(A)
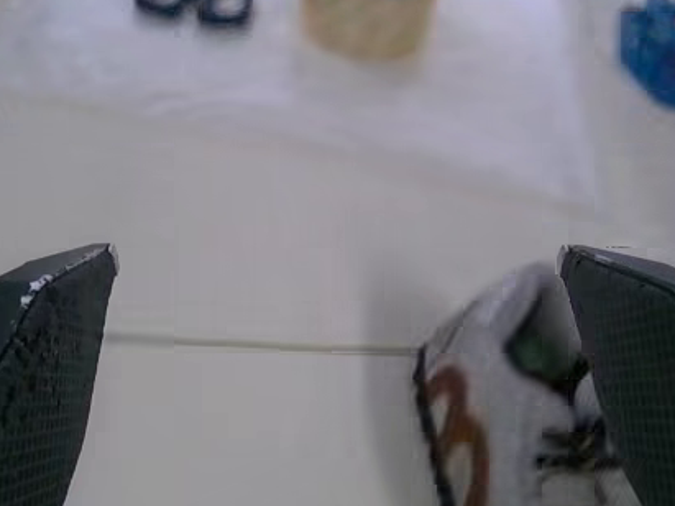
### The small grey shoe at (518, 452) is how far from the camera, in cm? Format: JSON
{"answer_cm": 21.0}

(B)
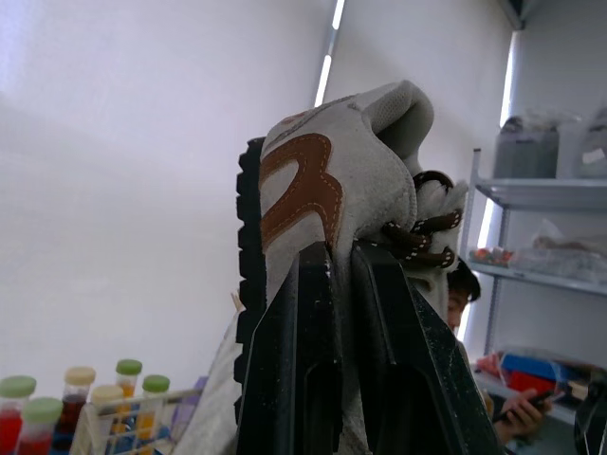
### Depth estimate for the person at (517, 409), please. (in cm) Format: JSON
{"answer_cm": 85.7}

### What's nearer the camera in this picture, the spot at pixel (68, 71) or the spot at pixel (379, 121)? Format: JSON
{"answer": "spot at pixel (379, 121)"}

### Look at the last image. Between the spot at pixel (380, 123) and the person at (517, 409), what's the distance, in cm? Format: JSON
{"answer_cm": 98.7}

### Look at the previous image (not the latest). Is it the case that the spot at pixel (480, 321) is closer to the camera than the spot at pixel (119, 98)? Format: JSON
{"answer": true}

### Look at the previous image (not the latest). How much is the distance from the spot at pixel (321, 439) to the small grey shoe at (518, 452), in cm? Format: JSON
{"answer_cm": 7.4}

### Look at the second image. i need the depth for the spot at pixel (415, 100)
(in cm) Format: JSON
{"answer_cm": 12.9}

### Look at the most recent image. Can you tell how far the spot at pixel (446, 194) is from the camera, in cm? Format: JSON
{"answer_cm": 12.4}

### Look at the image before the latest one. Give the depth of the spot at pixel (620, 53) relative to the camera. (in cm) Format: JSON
{"answer_cm": 48.1}

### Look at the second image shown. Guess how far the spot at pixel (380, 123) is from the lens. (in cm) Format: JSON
{"answer_cm": 12.2}

